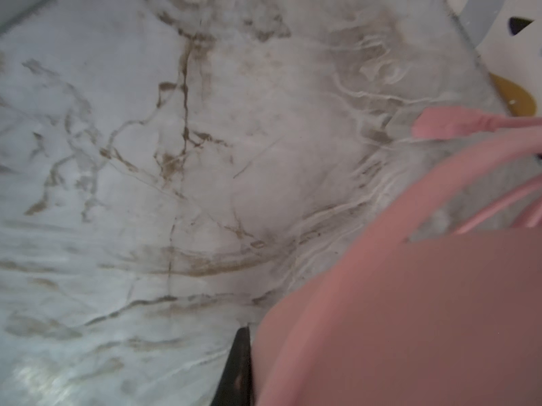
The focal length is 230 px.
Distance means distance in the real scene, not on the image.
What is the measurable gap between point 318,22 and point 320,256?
12.6 centimetres

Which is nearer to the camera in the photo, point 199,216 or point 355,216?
point 199,216

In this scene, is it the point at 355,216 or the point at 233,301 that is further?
the point at 355,216

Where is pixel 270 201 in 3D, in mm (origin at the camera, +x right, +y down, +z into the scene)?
(0, 0, 122)

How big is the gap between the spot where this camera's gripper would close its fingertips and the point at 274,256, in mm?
41

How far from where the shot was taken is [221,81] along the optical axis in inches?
4.67

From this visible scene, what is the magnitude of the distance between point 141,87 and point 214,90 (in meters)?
0.03

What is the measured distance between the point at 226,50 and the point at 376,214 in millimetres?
120

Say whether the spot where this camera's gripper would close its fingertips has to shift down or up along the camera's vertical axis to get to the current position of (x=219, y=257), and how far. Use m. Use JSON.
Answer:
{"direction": "up", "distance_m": 0.029}

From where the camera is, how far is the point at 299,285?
0.404 feet

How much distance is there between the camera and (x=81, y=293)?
0.09 meters

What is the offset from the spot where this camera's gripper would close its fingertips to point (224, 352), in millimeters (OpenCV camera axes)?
(-19, 14, 18)

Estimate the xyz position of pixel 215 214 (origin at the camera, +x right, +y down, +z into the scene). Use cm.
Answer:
(-2.8, 0.6, 11.3)

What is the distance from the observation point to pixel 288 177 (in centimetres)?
12.6

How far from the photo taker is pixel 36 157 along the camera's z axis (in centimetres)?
9.3

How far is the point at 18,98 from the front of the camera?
0.09 metres

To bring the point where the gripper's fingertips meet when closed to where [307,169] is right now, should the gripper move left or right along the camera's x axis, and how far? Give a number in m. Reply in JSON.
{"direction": "right", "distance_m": 0.025}

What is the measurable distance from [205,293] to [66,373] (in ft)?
0.21

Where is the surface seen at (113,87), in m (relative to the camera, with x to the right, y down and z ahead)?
(-0.073, -0.050, 0.104)

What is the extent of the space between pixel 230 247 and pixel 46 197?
3.21 inches

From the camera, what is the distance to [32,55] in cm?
9.6

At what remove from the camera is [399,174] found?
5.80 inches

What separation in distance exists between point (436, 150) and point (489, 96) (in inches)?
2.58

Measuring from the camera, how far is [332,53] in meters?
0.14
